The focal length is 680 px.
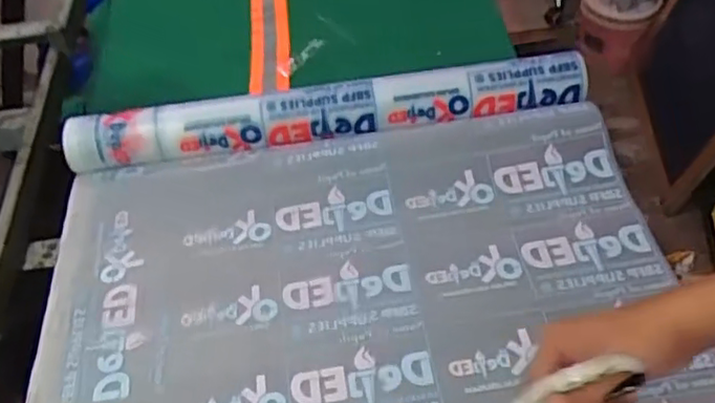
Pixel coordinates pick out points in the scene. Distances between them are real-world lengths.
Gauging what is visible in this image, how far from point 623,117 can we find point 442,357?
162.0cm

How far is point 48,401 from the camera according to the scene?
0.61 meters

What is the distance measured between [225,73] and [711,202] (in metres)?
1.17

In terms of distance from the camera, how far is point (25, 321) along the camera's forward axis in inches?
27.94

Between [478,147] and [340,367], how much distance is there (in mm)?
301

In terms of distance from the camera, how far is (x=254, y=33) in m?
1.03

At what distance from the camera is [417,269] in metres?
0.68

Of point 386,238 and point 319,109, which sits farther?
point 319,109

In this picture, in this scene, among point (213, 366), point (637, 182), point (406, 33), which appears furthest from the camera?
point (637, 182)

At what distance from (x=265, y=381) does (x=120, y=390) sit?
13.3 centimetres

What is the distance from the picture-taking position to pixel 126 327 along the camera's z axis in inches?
26.00

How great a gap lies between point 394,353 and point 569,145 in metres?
0.31

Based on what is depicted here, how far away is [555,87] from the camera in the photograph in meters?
0.80

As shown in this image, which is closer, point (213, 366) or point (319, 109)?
point (213, 366)

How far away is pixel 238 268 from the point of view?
69.8 centimetres

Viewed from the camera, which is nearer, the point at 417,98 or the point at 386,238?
the point at 386,238

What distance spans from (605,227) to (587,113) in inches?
5.63

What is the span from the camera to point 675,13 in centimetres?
189.4

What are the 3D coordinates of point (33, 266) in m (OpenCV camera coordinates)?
(-0.357, 0.071, 0.751)

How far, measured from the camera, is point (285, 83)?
34.68 inches

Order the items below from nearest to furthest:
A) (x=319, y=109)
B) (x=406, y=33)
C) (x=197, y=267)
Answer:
1. (x=197, y=267)
2. (x=319, y=109)
3. (x=406, y=33)

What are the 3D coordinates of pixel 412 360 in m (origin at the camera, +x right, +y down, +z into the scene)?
(0.050, 0.143, 0.616)

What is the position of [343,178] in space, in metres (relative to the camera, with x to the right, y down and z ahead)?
(-0.016, -0.025, 0.753)
